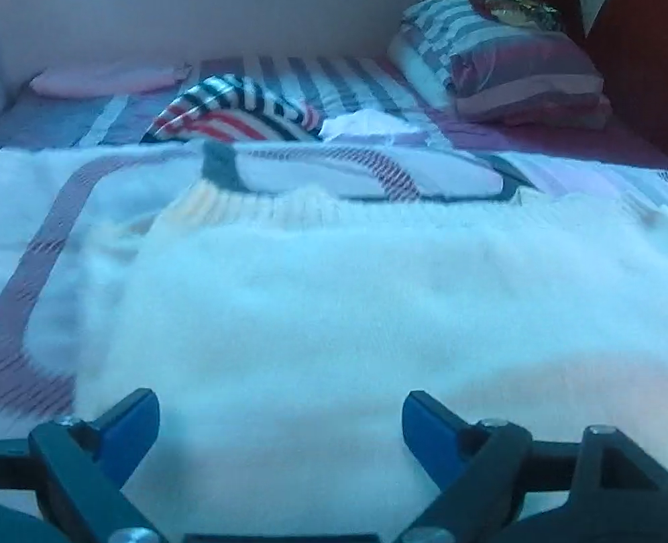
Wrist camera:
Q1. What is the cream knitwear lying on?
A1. A patterned bed cover

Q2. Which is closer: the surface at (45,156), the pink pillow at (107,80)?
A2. The surface at (45,156)

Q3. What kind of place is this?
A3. It looks like a bedroom, with the camera looking across a bed.

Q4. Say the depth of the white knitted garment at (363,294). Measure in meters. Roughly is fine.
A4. 0.24 m

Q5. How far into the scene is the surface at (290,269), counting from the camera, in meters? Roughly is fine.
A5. 0.26 m

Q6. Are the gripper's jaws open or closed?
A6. Open

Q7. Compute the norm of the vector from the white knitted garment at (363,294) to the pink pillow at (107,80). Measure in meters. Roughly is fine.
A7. 1.45 m

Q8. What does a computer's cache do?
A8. It keeps frequently used data close at hand so it can be accessed faster.

